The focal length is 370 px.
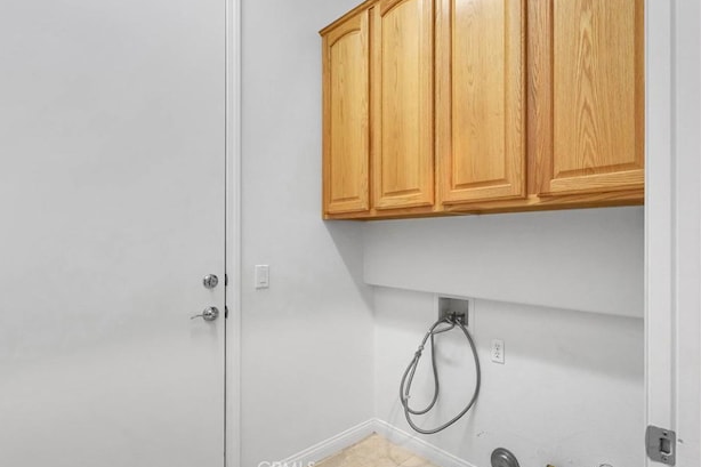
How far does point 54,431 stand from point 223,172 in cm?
112

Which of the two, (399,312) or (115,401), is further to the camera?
(399,312)

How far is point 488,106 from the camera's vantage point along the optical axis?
136 cm

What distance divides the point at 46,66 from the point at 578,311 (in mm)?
2121

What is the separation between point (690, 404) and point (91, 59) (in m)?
1.89

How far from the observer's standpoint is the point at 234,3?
1.68m

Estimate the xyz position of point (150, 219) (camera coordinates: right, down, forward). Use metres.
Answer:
(-0.79, -0.05, 1.48)

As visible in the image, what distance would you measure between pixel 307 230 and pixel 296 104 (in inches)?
25.5

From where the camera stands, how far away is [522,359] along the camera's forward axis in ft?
5.43

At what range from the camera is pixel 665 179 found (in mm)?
644

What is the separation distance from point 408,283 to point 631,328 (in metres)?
0.97

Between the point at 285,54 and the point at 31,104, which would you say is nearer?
the point at 31,104

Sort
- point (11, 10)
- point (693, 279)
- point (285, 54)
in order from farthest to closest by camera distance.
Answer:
1. point (285, 54)
2. point (11, 10)
3. point (693, 279)

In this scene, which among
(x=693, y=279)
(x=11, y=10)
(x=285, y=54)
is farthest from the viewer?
(x=285, y=54)

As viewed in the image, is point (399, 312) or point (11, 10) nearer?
point (11, 10)

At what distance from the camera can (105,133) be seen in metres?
1.38

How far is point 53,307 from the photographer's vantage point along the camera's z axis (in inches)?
50.7

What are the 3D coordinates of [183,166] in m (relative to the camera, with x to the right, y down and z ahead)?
(-0.69, -0.28, 1.56)

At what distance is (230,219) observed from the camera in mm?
1679

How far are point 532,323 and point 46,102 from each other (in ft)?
6.65

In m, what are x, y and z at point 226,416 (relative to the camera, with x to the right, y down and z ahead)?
(-0.56, 0.82, 1.68)

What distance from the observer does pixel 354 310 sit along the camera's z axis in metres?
2.17

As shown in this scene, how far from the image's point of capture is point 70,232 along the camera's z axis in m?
1.31
